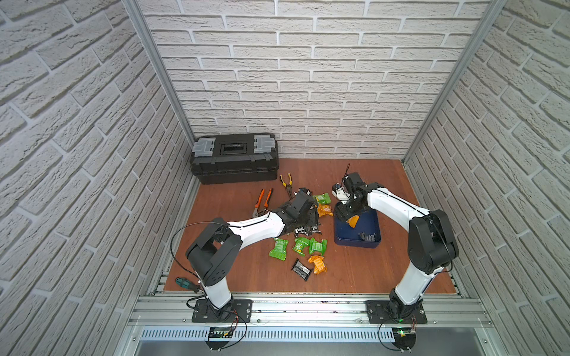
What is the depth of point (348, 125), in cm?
109.8
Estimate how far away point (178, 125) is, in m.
1.04
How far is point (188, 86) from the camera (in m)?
0.94
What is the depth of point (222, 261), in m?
0.46
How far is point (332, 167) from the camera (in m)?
1.21
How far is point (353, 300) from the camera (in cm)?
78.7
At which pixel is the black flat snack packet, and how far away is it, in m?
(300, 269), 0.833 m
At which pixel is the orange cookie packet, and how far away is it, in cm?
(319, 266), 84.3 cm
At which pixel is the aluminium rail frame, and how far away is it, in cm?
(307, 324), 73.6 cm
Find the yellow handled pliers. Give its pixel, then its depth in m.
(291, 181), 1.116 m
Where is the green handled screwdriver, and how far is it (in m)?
(178, 281), 0.793 m
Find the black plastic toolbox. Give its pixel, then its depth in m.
(228, 158), 0.994 m
